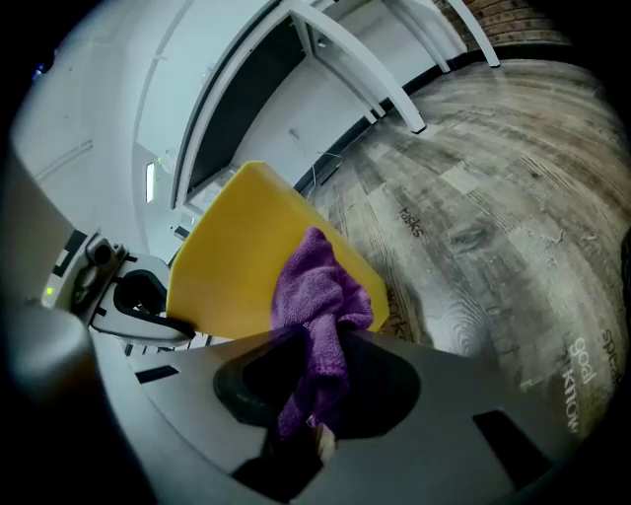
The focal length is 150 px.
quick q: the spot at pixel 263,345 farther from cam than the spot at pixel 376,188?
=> nope
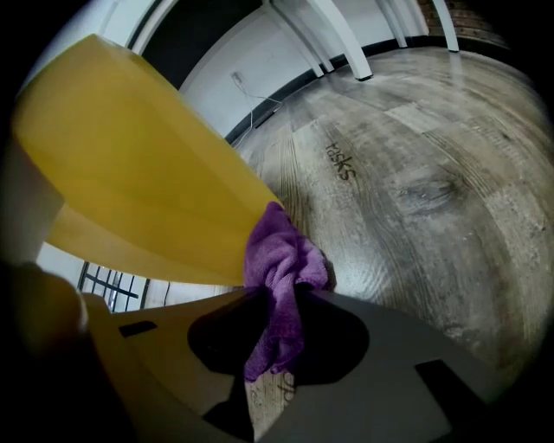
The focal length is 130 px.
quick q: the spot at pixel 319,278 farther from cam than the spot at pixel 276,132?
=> nope
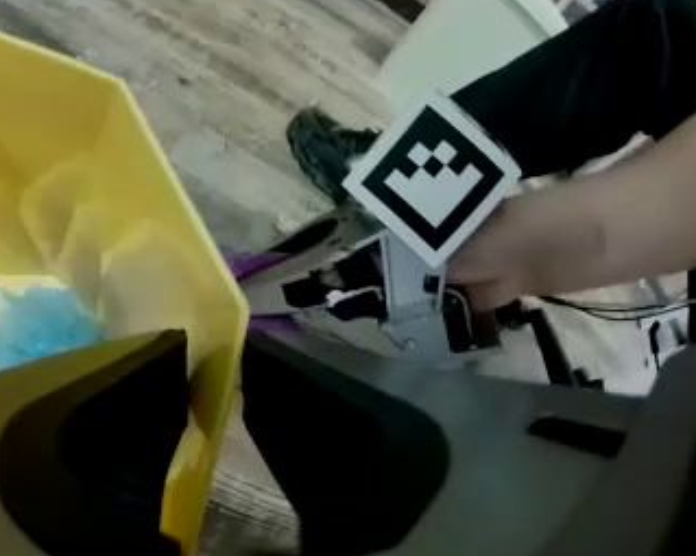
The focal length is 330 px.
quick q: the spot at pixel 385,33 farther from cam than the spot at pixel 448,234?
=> yep
